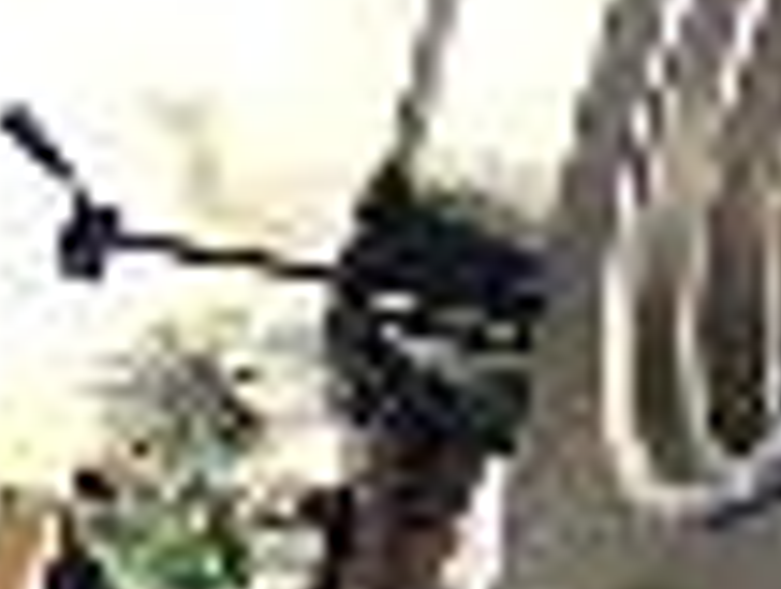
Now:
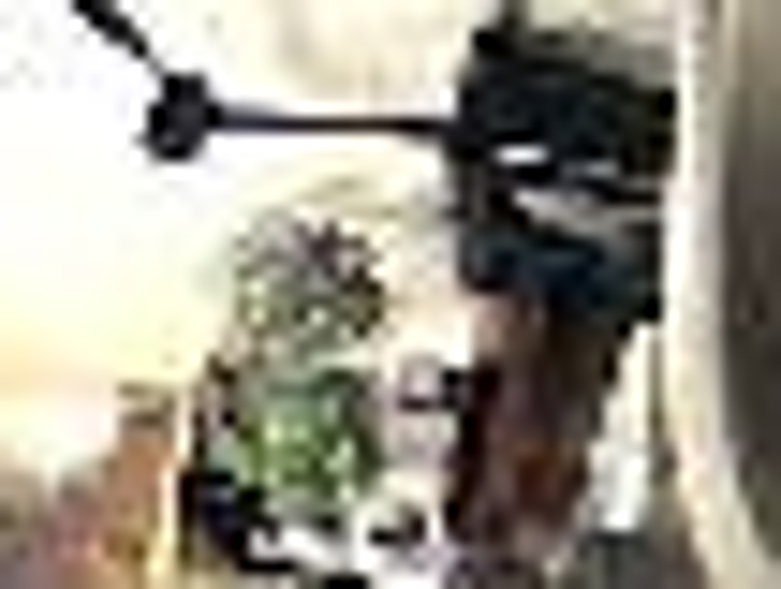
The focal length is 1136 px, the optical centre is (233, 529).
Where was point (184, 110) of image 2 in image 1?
[96, 235]
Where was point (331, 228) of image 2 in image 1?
[215, 353]
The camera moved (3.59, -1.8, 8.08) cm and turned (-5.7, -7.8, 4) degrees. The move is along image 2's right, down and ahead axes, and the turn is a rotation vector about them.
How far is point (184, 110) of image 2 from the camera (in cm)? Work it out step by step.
Match in image 1: (96, 235)
Lens distortion: too large to triangulate
Depth by eye ≈ 117.0 cm
